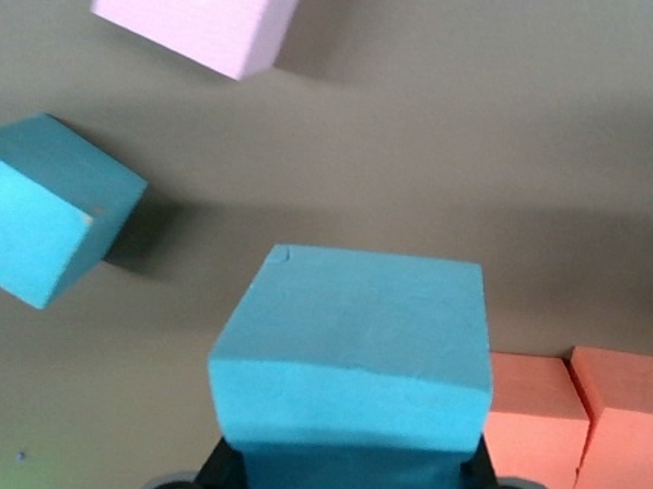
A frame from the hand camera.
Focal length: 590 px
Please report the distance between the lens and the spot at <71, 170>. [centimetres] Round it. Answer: 29 centimetres.
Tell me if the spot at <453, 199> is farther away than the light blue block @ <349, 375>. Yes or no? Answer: Yes.
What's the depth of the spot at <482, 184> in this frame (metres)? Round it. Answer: 0.30 metres.
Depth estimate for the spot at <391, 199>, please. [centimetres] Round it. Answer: 31 centimetres.
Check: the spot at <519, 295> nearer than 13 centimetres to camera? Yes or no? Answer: No.
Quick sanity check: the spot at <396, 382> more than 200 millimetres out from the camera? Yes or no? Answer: No.
